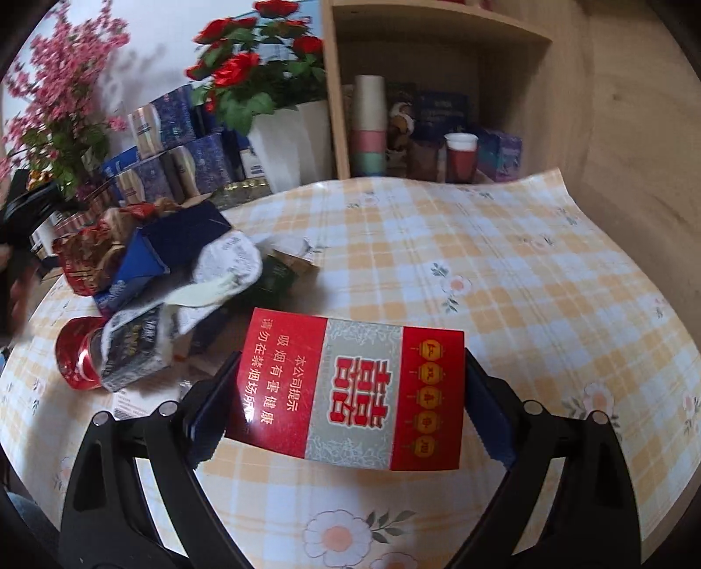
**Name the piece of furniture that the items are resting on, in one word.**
Table

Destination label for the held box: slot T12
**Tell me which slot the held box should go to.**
The held box should go to slot T12.

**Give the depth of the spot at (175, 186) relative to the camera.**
61.3 cm

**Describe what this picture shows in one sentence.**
A black gripper holds a red and silver box with Chinese writing above a cloth-covered surface, with a pile of wrappers and packaging on the left and flowers, boxes and a wooden shelf unit behind.

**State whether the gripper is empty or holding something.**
Holding something

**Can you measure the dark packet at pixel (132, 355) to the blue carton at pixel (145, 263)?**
7.0 cm

